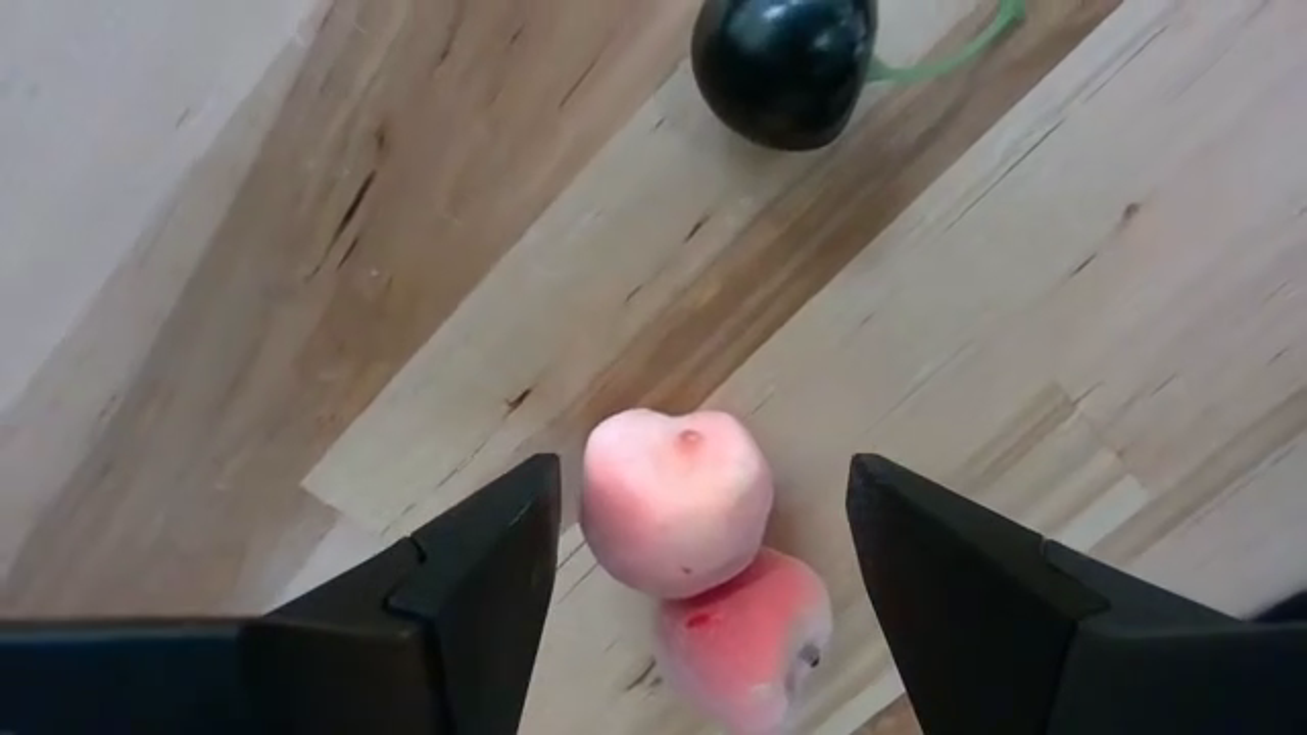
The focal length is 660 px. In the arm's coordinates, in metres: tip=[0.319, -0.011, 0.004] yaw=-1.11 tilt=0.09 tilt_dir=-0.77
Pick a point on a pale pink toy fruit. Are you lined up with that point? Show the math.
Pale pink toy fruit: pixel (679, 476)
Where the gripper would land: (718, 488)
Error right in the image: about -0.007 m
Error up in the image: about 0.006 m
Image right, in the arm's axes = (cos(yaw), sin(yaw)) = (cos(-1.11), sin(-1.11)) = (0.445, -0.896)
Image up, in the arm's axes = (-sin(yaw), cos(yaw)) = (0.896, 0.445)
Move = error right * image right + error up * image up = -0.007 * (0.445, -0.896) + 0.006 * (0.896, 0.445) = (0.002, 0.009) m
Goal = tip + move = (0.319, -0.011) + (0.002, 0.009) = (0.321, -0.002) m
Distance to move = sqrt(0.002^2 + 0.009^2) = 0.009 m
Lined up (within 0.02 m)? 0.009 < 0.02, so yes
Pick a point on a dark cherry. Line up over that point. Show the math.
Dark cherry: pixel (783, 50)
Where the gripper would land: (718, 488)
Error right in the image: about 0.006 m
Error up in the image: about 0.066 m
Image right, in the arm's axes = (cos(yaw), sin(yaw)) = (cos(-1.11), sin(-1.11)) = (0.445, -0.896)
Image up, in the arm's axes = (-sin(yaw), cos(yaw)) = (0.896, 0.445)
Move = error right * image right + error up * image up = 0.006 * (0.445, -0.896) + 0.066 * (0.896, 0.445) = (0.062, 0.024) m
Goal = tip + move = (0.319, -0.011) + (0.062, 0.024) = (0.381, 0.013) m
Distance to move = sqrt(0.062^2 + 0.024^2) = 0.066 m
Lined up before the move (within 0.02 m)? 0.066 >= 0.02, so no
